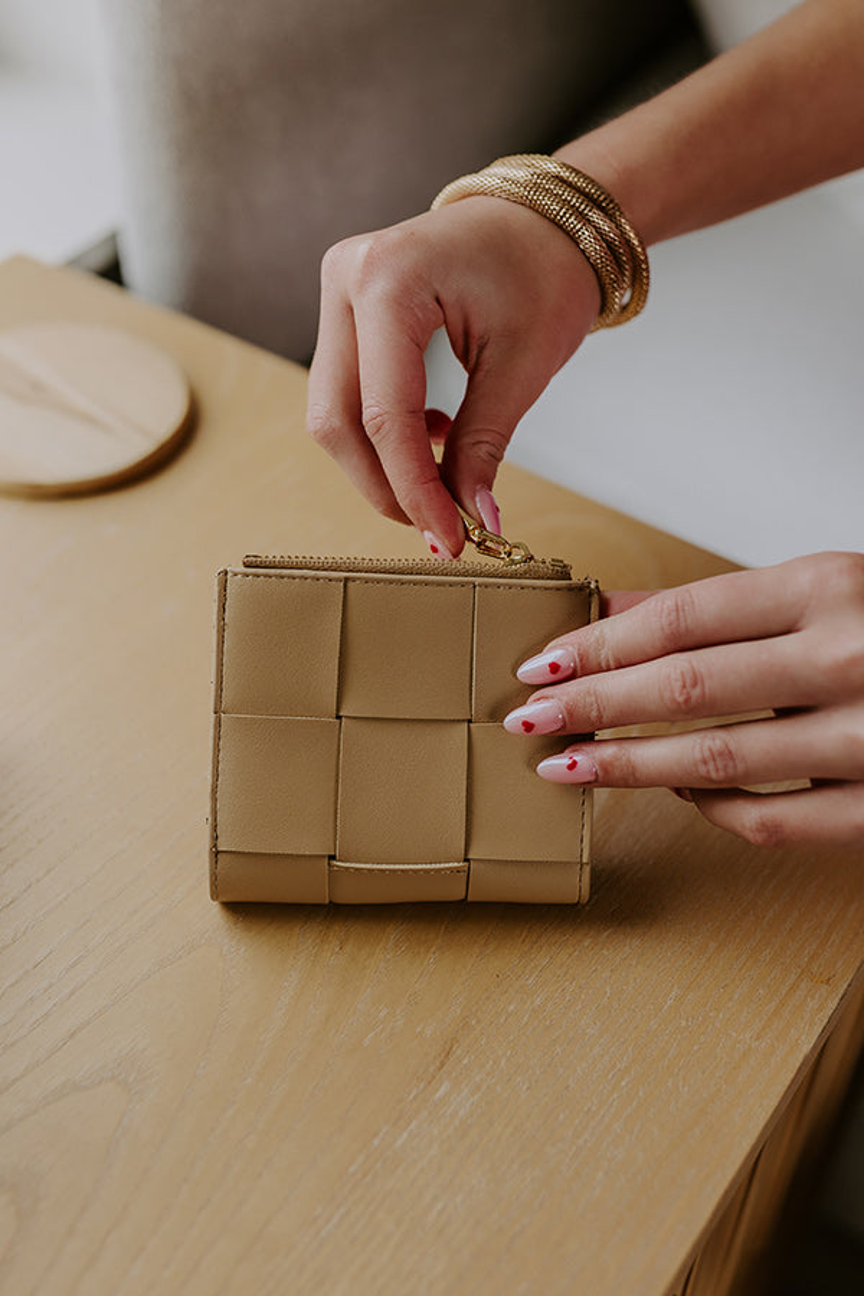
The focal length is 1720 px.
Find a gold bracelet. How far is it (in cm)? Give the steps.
Location: (573, 219)
Edge pixels: (496, 162), (645, 285)
Size in the image = √((645 − 496)² + (285 − 162)²) = 193 px
Real size ≈ 6.8 cm
Depth = focal length × real size ÷ size in the image = 1720 × 6.8 ÷ 193 = 60.6 cm
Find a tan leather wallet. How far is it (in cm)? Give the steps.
Location: (389, 732)
Edge pixels: (216, 660), (588, 815)
Size in the image = √((588 − 216)² + (815 − 660)²) = 403 px
Real size ≈ 11.3 cm
Depth = focal length × real size ÷ size in the image = 1720 × 11.3 ÷ 403 = 48.2 cm
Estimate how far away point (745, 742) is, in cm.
48.0
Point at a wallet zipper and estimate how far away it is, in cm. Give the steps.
Location: (434, 568)
Edge pixels: (244, 562), (595, 582)
Size in the image = √((595 − 244)² + (582 − 562)²) = 352 px
Real size ≈ 10.0 cm
Depth = focal length × real size ÷ size in the image = 1720 × 10.0 ÷ 352 = 48.9 cm
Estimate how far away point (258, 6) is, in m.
0.789
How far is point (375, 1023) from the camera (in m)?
0.478
